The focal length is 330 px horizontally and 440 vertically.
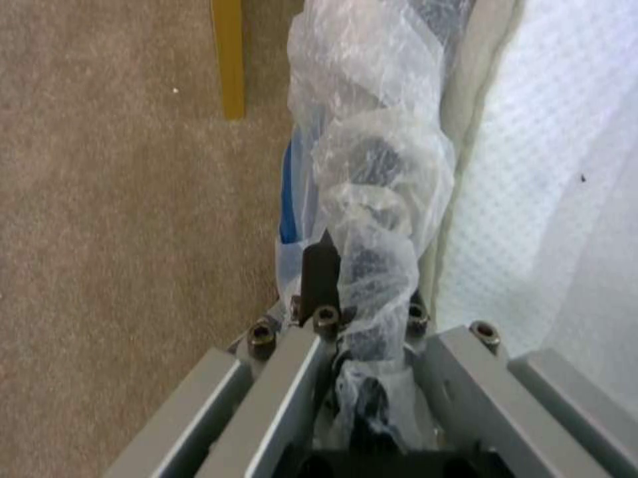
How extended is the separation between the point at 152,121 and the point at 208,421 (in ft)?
1.300

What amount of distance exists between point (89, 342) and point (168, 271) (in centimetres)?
9.4

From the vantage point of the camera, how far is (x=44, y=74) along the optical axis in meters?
0.381

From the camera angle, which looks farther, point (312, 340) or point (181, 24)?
point (181, 24)

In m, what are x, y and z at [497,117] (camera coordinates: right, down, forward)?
(0.064, -0.033, 0.114)

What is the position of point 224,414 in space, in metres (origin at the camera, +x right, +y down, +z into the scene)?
(-0.022, 0.031, 0.077)

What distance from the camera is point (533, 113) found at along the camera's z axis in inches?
4.58

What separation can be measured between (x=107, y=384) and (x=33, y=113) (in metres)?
0.252

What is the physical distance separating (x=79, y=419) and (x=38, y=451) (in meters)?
0.037

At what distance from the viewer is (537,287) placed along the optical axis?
143mm

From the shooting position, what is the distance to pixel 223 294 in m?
0.371

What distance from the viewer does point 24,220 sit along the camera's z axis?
346 millimetres

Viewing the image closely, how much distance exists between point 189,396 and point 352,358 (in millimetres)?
45

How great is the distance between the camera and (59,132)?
0.371m

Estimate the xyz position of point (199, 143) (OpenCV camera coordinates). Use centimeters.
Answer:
(-14.7, -9.1, 40.1)

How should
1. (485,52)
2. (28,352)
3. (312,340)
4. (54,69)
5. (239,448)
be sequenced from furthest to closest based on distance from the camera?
(54,69) > (28,352) > (485,52) > (312,340) > (239,448)

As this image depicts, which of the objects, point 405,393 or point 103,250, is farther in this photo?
point 103,250

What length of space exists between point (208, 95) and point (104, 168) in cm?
14.0

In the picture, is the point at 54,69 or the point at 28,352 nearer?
the point at 28,352

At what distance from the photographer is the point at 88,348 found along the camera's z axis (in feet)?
1.097

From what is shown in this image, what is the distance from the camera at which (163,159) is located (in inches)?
15.32

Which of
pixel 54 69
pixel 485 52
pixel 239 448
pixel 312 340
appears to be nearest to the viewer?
pixel 239 448

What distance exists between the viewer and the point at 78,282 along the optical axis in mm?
344
